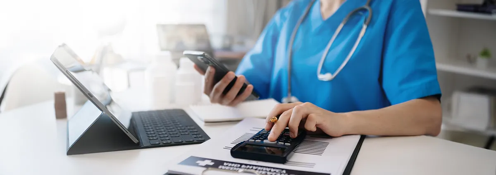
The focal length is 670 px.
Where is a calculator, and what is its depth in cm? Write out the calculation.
Pixel: (268, 147)
Edges: (230, 153), (304, 138)
Span in the image = sqrt((304 - 230)^2 + (153 - 138)^2) = 76 px
Actual span: about 11.9 cm
Distance from the camera = focal length * actual span / span in the image = 670 * 11.9 / 76 = 104.9 cm
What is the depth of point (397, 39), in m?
1.372
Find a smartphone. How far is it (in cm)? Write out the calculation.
Pixel: (219, 70)
Edges: (185, 51), (258, 98)
Span in the image = sqrt((258 - 185)^2 + (98 - 51)^2) = 87 px
Actual span: about 17.4 cm
Distance from the camera = focal length * actual span / span in the image = 670 * 17.4 / 87 = 134.0 cm
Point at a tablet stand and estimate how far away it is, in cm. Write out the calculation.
Pixel: (99, 135)
Edges: (67, 130), (139, 143)
Span in the image = sqrt((139 - 67)^2 + (143 - 130)^2) = 73 px
Actual span: about 12.5 cm
Distance from the camera = focal length * actual span / span in the image = 670 * 12.5 / 73 = 114.7 cm
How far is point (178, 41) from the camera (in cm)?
186.6
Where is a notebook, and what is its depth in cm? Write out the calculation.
Pixel: (234, 111)
Edges: (195, 113), (278, 103)
Span in the image = sqrt((278 - 195)^2 + (113 - 103)^2) = 84 px
Actual span: about 17.3 cm
Distance from the camera = focal length * actual span / span in the image = 670 * 17.3 / 84 = 138.0 cm
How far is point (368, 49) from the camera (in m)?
1.430
